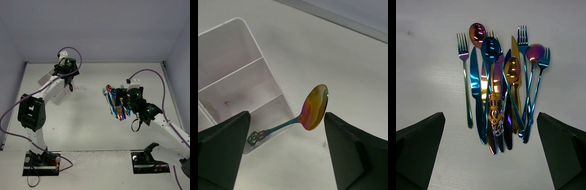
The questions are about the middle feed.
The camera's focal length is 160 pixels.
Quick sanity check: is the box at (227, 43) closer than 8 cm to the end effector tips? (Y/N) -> N
